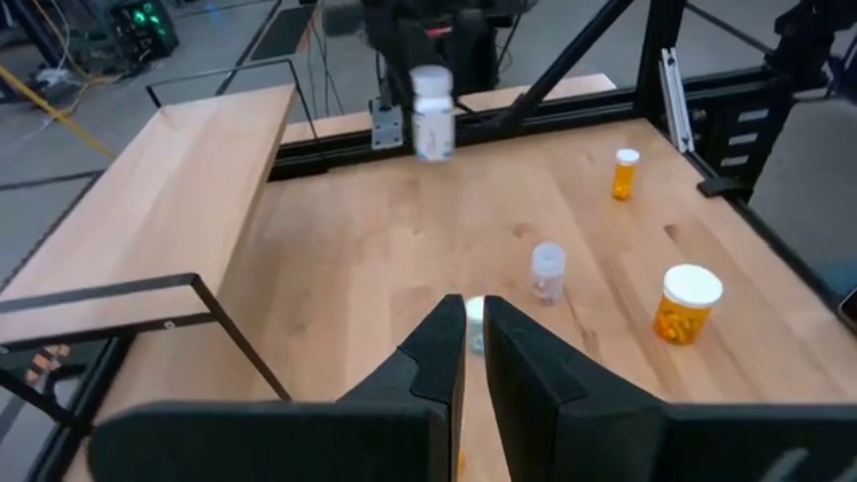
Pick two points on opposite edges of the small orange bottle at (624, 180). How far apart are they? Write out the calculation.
True size ≈ 6.7 cm
Endpoints: (622, 200), (628, 148)
Size in pixels = √((628 - 622)² + (200 - 148)²) = 52 px
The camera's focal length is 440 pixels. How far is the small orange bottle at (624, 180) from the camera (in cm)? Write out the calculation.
Depth = focal length × true size / size in pixels = 440 × 6.7 / 52 = 56.7 cm
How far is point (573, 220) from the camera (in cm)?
53.8
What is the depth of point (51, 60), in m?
3.667
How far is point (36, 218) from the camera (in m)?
2.331
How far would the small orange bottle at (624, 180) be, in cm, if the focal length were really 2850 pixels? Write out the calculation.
Depth = focal length × true size / size in pixels = 2850 × 6.7 / 52 = 367.2 cm
